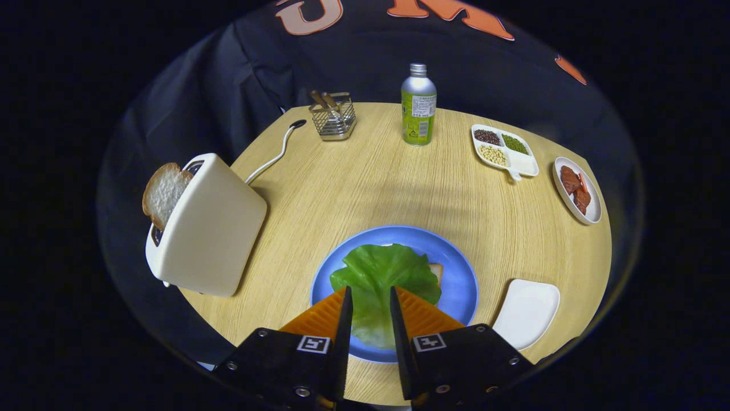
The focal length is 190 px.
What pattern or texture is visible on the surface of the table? A light wood grain
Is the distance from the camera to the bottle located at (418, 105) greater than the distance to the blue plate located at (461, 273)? Yep
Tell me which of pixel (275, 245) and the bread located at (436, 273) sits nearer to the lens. The closer one is the bread located at (436, 273).
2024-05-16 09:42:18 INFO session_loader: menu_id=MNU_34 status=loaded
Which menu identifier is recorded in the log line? MNU_34
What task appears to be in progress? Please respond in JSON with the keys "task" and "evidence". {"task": "assembling a sandwich", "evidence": "the gripper is at a green leaf lying over bread on a plate, with more bread in a toaster nearby"}
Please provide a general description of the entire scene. A gripper with two orange and black fingers is positioned over a light wooden table, close to a blue plate holding a green leaf and what appears to be bread. Around the plate are a toaster with a slice of bread, a small wire basket, a green and silver bottle, a divided white dish and further white dishes. Dark fabric with large orange and pale lettering is visible behind the table.
